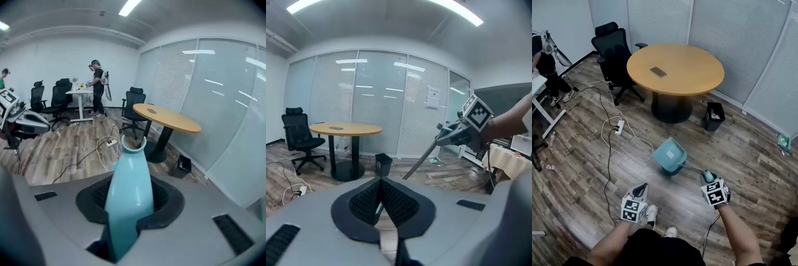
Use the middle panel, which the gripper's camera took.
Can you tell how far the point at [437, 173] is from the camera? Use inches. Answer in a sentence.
The z-distance from the camera to the point at [437, 173] is 61.5 in.
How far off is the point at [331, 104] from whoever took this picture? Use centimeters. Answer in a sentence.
The z-distance from the camera to the point at [331, 104] is 141.1 cm.
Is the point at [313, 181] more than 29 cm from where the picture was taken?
Yes
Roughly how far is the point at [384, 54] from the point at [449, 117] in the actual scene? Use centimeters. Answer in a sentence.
The actual distance between the point at [384, 54] and the point at [449, 117] is close to 243.0 cm.
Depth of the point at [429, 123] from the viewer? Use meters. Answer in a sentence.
The point at [429, 123] is at a depth of 2.016 m.
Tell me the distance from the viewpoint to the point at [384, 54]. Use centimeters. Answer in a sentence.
The camera is separated from the point at [384, 54] by 146.2 cm.
